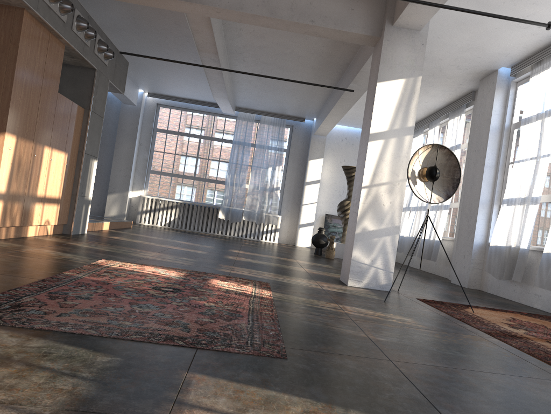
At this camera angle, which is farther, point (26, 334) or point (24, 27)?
point (24, 27)

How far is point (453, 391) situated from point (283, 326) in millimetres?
1259

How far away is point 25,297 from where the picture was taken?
301 cm

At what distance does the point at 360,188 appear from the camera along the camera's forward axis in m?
6.35

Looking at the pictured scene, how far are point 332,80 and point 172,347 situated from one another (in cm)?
909

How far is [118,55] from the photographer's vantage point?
28.5 feet

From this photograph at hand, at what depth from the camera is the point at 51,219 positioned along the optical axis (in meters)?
7.07

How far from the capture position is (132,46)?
10.3m

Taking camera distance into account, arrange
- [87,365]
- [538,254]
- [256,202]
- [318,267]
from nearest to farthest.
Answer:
[87,365]
[538,254]
[318,267]
[256,202]

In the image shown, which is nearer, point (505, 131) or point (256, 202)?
point (505, 131)

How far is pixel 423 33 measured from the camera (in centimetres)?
632

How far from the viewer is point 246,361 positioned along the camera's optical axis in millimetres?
2374

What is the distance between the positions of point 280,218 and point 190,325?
11836 millimetres

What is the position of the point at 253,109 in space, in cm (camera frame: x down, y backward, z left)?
(-331, -1468, 130)

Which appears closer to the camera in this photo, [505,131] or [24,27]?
[24,27]

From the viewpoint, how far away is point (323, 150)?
1482 centimetres

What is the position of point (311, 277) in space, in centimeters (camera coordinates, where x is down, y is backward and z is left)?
(83, -660, -22)

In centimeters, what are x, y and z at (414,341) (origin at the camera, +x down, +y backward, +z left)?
(89, -341, -85)

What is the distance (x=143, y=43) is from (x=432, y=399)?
979 cm

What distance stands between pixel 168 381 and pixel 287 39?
7724 millimetres

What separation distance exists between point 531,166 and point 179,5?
5.71 meters

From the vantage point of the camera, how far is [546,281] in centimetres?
632

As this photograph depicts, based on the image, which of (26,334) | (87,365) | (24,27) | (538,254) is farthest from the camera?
(538,254)
